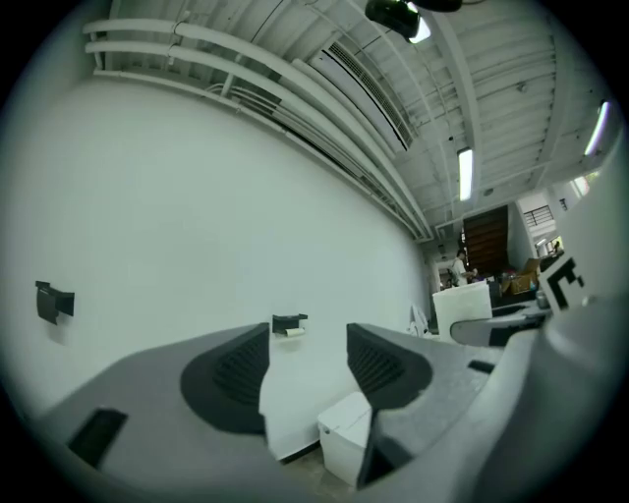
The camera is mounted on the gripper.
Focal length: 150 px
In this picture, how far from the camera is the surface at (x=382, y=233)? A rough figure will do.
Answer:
2.0 m.
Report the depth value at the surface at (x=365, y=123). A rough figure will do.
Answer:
1.0 m.
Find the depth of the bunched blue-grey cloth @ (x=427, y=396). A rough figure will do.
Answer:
Bunched blue-grey cloth not found.
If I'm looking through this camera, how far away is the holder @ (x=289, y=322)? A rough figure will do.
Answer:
0.7 m.
